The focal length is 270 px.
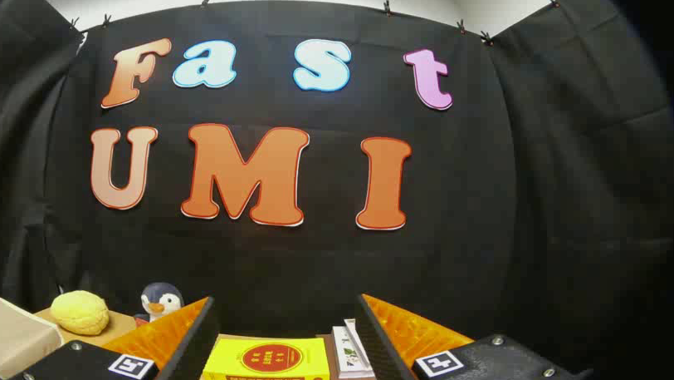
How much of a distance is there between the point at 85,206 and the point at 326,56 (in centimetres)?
115.4

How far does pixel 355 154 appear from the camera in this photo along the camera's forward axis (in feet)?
2.82

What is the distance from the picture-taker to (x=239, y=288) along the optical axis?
783mm

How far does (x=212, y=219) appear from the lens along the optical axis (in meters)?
0.79

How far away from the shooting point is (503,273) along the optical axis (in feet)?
3.05

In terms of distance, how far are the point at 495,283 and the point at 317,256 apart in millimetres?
761

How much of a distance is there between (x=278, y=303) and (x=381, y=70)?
987 millimetres

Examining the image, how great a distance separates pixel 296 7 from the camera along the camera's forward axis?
0.88 metres

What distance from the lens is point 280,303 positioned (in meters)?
0.80

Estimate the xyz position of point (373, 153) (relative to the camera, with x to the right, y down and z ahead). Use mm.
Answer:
(119, -134, 867)

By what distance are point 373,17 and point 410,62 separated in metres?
0.29

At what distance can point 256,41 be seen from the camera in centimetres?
84.2

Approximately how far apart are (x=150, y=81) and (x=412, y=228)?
1.14 m

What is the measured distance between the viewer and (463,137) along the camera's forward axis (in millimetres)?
935

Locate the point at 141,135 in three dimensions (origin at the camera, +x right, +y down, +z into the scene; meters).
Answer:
(-0.682, -0.224, 0.767)

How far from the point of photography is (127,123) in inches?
30.32

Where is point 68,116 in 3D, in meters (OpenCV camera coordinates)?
(-1.190, -0.393, 0.733)

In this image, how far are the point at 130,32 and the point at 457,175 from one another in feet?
5.22
